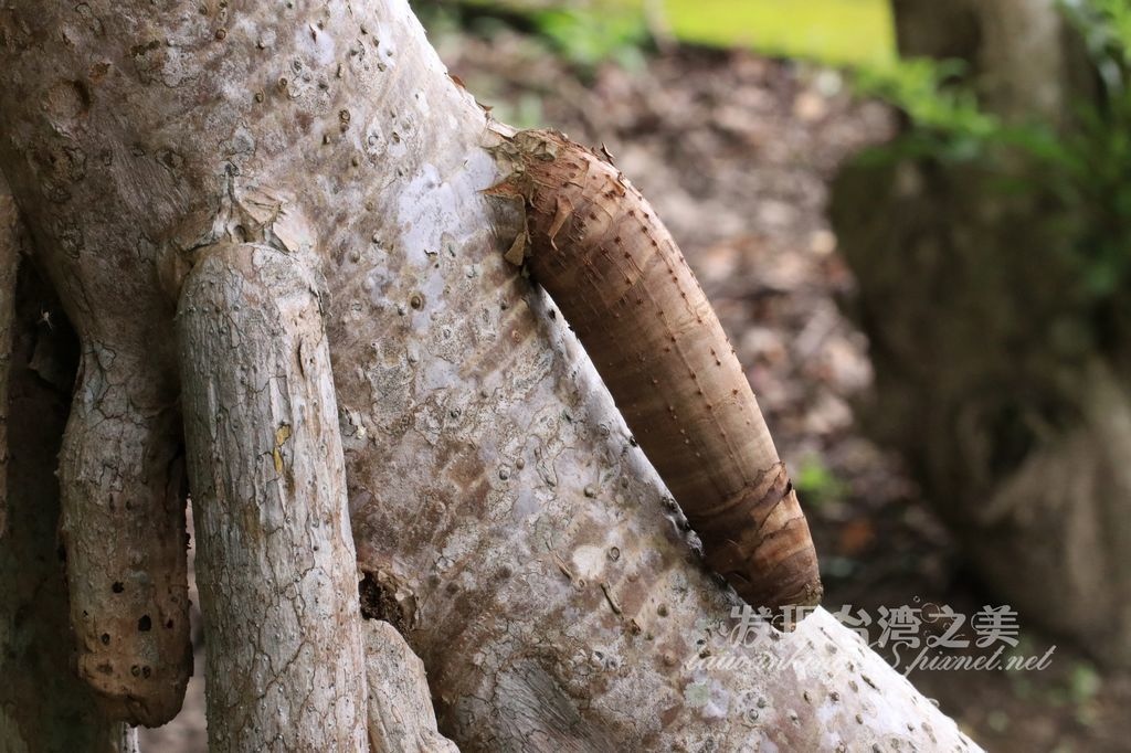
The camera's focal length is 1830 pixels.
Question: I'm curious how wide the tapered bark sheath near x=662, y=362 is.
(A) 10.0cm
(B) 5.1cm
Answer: B

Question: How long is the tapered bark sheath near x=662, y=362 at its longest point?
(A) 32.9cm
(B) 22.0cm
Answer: B

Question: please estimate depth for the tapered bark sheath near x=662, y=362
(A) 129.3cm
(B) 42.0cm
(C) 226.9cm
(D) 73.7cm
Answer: D

